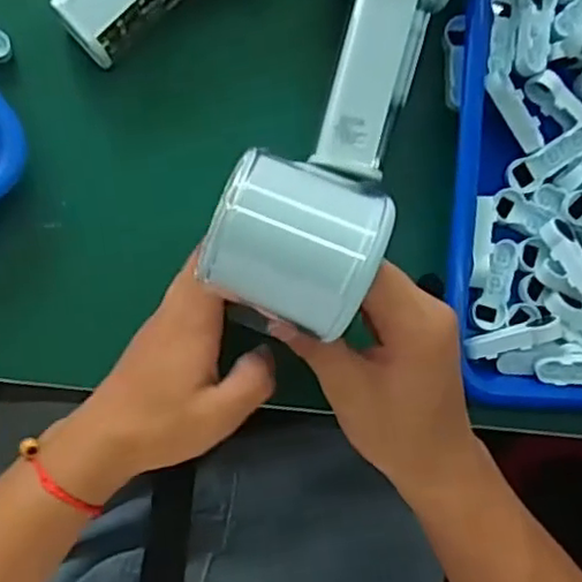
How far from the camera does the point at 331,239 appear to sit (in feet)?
0.808

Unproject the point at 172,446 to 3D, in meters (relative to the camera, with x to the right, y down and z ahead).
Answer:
(-0.056, 0.074, 0.319)

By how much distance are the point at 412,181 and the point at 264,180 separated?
194mm

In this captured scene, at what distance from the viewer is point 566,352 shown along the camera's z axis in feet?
1.306

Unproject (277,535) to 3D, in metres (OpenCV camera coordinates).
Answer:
(-0.010, 0.157, 0.437)

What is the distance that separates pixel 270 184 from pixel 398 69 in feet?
0.541

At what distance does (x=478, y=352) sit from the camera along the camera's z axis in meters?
0.392

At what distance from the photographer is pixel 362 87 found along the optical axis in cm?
37.8

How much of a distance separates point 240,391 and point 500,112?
213mm

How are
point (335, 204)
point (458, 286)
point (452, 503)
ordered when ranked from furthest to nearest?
point (458, 286), point (452, 503), point (335, 204)

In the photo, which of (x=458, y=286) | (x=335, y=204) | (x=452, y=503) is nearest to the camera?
(x=335, y=204)

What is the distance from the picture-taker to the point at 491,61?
418mm

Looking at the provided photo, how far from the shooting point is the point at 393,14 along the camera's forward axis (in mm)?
379

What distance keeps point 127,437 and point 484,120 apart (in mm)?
252

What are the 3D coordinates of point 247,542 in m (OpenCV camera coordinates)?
(-0.029, 0.159, 0.429)

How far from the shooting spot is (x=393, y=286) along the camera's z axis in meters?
0.307

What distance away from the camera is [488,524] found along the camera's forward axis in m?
0.326

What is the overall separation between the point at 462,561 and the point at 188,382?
0.515 feet

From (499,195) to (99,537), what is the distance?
0.998 ft

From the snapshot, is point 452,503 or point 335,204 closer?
point 335,204

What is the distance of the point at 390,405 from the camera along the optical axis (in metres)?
0.301

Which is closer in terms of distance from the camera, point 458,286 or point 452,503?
point 452,503
